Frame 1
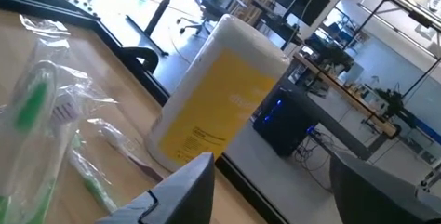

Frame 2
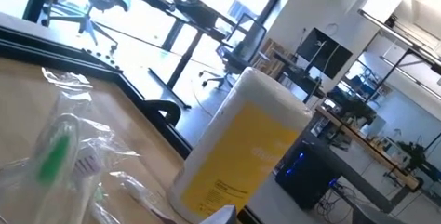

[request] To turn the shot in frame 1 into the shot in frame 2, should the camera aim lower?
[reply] no
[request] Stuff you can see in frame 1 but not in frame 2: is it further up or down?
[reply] down
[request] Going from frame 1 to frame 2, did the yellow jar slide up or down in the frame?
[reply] down
